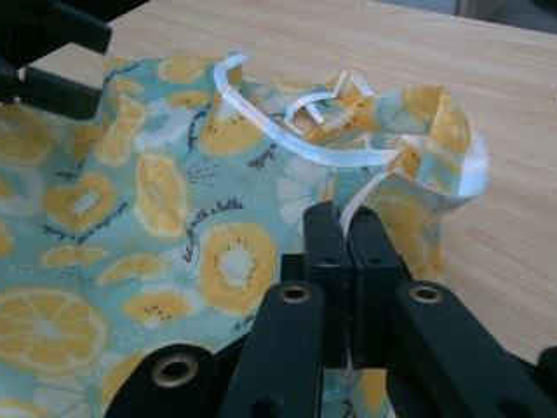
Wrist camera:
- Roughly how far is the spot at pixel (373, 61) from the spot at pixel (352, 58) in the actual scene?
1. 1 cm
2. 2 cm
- 2
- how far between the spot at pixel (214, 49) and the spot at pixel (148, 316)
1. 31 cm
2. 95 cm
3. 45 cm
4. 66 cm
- 1
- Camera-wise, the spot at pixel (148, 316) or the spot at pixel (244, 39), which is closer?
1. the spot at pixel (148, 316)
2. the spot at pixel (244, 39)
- 1
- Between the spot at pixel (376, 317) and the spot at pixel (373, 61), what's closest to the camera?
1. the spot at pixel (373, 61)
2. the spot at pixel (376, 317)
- 2
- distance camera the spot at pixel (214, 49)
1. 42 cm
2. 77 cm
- 1
